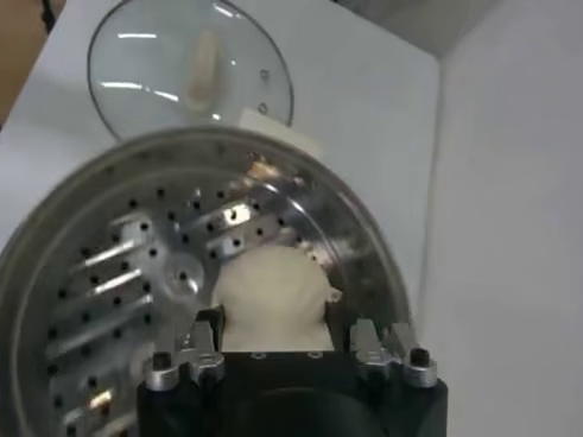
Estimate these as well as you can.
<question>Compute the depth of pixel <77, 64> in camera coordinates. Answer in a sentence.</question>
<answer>Pixel <77, 64> lies at roughly 0.478 metres from the camera.</answer>
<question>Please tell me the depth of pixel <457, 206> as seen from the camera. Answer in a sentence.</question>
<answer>Seen from the camera, pixel <457, 206> lies at a depth of 0.607 metres.</answer>
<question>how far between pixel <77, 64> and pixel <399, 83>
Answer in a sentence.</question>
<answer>Pixel <399, 83> lies at a distance from pixel <77, 64> of about 0.506 metres.</answer>
